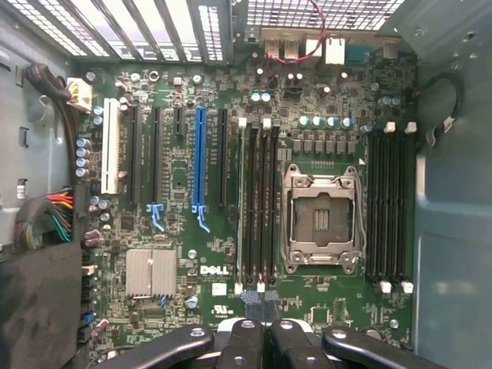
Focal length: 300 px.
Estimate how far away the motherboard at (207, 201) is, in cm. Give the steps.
Real size ≈ 30.6 cm
Opposite edges: (91, 204), (412, 196)
Size in pixels = sqrt((412 - 91)^2 + (204 - 196)^2) = 321 px
Distance from the camera = focal length * real size / size in pixels = 300 * 30.6 / 321 = 28.6 cm
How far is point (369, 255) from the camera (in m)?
0.289
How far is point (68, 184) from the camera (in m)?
0.283
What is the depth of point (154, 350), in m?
0.077
